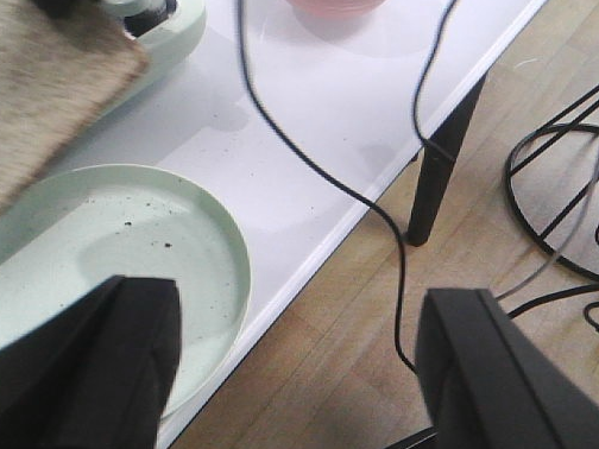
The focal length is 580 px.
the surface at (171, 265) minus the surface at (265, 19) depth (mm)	-149
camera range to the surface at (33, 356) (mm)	82
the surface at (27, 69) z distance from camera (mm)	253
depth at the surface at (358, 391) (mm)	1162
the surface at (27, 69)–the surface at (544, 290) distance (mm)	1248
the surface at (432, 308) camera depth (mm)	107
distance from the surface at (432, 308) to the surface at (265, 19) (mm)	485
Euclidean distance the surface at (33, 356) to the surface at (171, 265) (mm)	313
